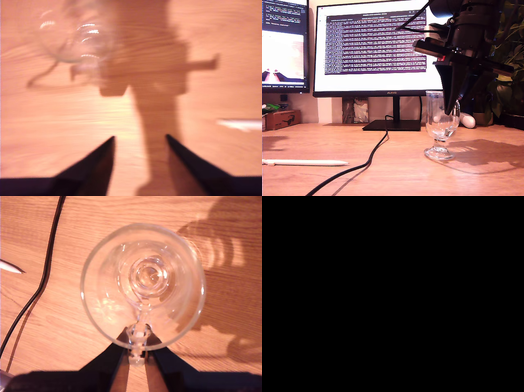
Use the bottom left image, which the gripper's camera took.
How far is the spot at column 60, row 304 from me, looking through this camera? 23 centimeters
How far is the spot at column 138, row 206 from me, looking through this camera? 20 centimeters
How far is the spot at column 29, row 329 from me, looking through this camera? 25 centimeters
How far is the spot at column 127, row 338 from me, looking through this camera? 11 centimeters
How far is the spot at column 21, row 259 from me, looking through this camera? 23 centimeters
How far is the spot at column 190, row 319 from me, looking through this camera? 20 centimeters
